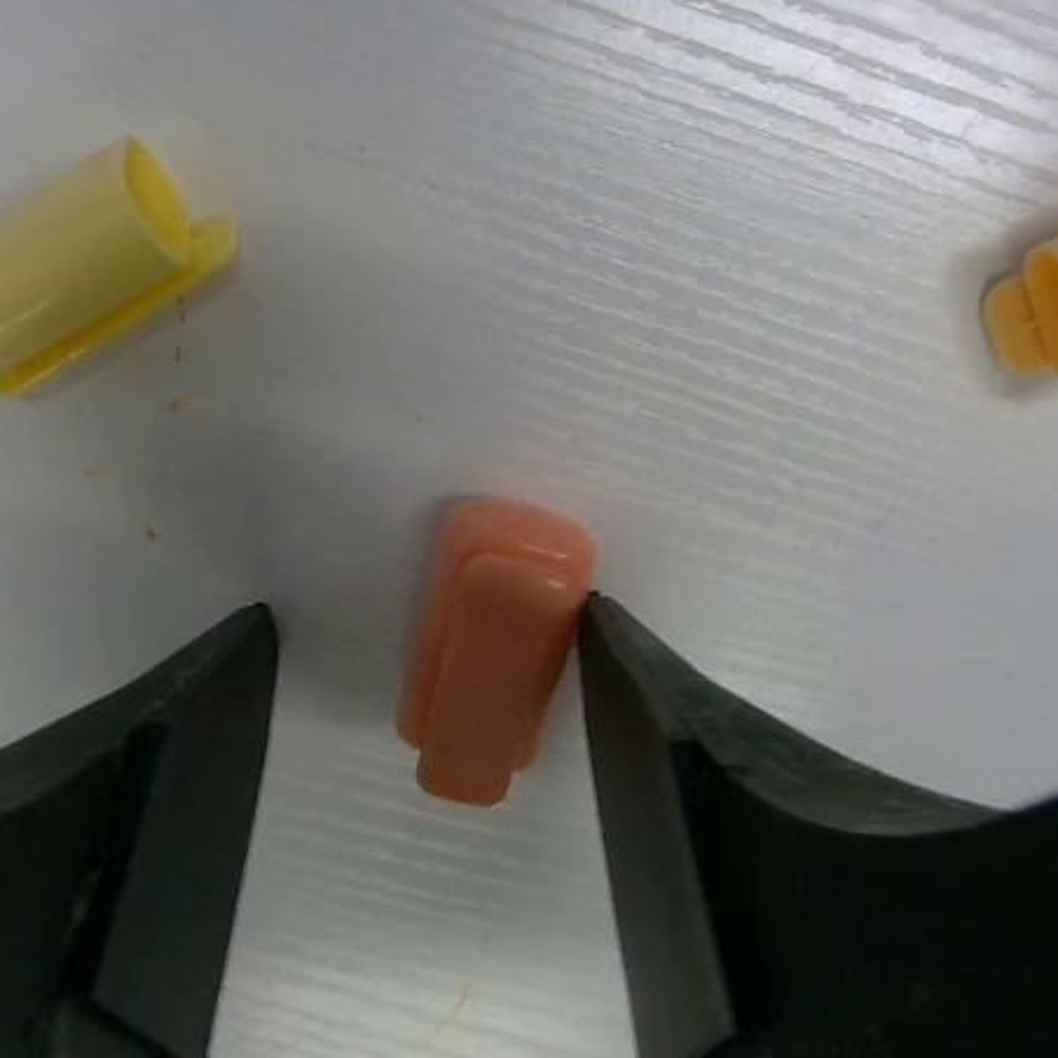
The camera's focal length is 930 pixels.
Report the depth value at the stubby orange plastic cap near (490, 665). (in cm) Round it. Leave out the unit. 14
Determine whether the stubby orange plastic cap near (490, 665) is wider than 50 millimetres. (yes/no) no
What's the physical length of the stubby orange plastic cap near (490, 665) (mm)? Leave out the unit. 50
